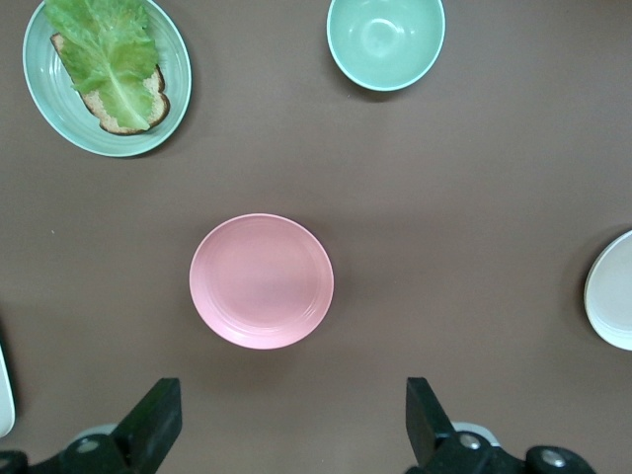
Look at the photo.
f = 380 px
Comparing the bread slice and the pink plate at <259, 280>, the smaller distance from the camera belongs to the bread slice.
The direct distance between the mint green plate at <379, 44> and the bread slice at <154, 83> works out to 11.1 inches.
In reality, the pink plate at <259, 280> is 7.7 inches wide.
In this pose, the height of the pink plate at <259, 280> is 0.7 inches.
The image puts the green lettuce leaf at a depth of 17.4 inches.
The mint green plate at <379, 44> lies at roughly 18.3 inches from the camera.
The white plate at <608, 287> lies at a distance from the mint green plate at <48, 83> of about 31.6 inches.
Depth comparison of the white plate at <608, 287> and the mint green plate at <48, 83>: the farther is the white plate.
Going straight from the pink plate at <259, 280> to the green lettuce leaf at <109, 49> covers 13.4 inches.
